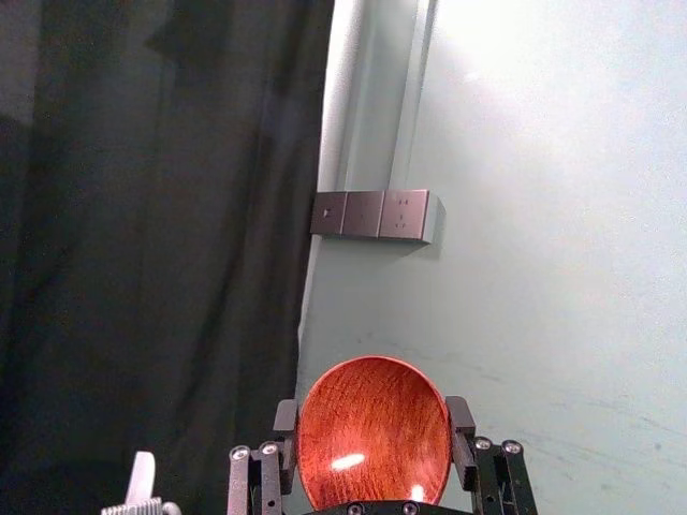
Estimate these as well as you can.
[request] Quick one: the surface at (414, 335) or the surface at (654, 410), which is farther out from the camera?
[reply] The surface at (414, 335)
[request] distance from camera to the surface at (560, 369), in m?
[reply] 0.588 meters
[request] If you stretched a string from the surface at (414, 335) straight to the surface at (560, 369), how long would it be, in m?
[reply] 0.235 meters
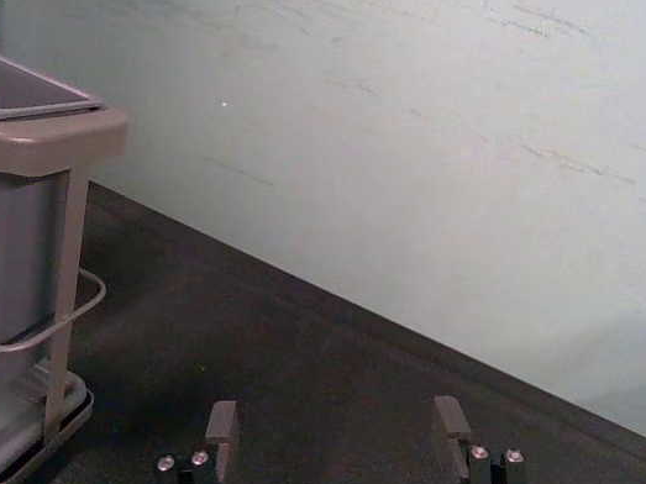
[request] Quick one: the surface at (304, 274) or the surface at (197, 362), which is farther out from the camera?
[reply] The surface at (304, 274)
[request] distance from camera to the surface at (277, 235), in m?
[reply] 0.775 meters
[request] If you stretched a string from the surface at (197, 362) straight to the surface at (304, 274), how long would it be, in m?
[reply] 0.477 meters
